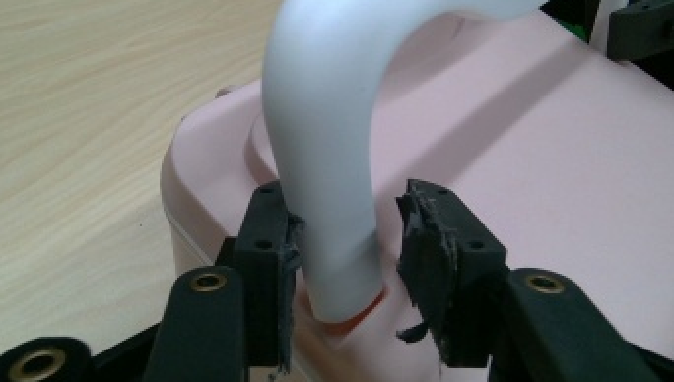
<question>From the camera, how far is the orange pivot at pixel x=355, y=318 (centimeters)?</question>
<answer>9.5 cm</answer>
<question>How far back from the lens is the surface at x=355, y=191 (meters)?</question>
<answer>0.083 m</answer>
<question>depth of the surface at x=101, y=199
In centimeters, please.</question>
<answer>26.1 cm</answer>
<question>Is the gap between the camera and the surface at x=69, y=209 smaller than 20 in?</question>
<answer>Yes</answer>
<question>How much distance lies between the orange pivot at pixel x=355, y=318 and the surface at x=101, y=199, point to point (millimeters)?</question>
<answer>226 mm</answer>
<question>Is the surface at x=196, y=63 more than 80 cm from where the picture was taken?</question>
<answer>No</answer>
